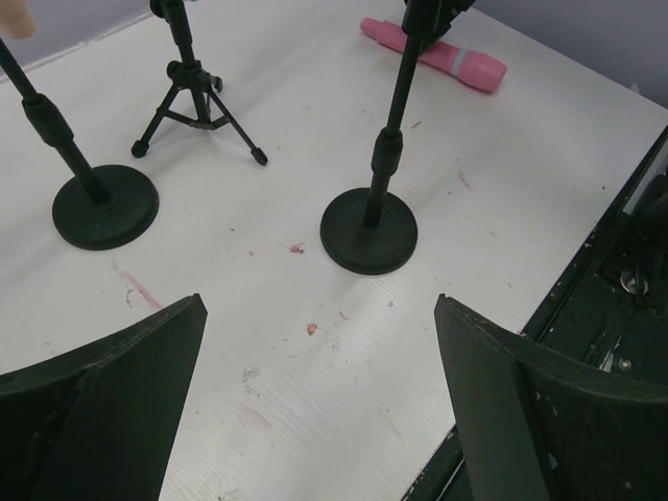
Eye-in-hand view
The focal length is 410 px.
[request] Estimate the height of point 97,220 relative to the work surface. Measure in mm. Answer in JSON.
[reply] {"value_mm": 17}
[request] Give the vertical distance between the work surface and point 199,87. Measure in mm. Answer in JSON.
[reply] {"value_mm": 82}
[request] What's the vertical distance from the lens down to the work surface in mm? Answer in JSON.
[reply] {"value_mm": 393}
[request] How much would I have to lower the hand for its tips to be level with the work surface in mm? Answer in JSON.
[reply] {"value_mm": 253}
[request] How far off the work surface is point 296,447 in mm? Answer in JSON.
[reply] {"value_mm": 0}
